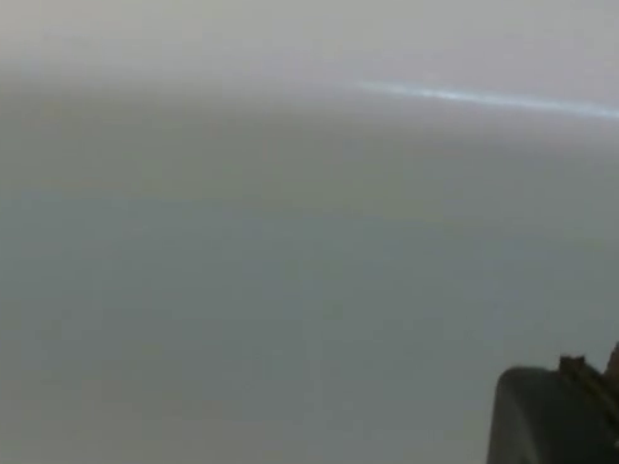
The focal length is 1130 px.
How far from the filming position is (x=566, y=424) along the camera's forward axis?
105mm

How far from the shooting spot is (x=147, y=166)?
0.137 meters

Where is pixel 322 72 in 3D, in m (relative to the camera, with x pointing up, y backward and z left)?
(0.018, -0.130, -0.001)

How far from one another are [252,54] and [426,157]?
24 mm

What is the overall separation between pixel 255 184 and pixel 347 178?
0.011 m

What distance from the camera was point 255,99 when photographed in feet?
0.422

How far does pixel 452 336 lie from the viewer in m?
0.179

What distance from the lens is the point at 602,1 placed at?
147 millimetres

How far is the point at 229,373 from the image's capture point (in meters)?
0.191

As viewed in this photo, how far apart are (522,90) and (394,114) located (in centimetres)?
1.5

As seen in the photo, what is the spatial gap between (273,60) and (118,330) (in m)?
0.068

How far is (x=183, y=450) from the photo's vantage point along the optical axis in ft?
0.707

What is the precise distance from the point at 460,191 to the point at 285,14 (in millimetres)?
30

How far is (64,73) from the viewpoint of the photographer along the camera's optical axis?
126mm

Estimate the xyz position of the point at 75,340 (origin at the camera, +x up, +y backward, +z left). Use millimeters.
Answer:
(-18, -184, 38)

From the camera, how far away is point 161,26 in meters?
0.130

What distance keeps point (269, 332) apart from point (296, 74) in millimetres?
61

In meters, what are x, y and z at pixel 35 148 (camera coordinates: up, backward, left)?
(0.010, -0.134, 0.033)
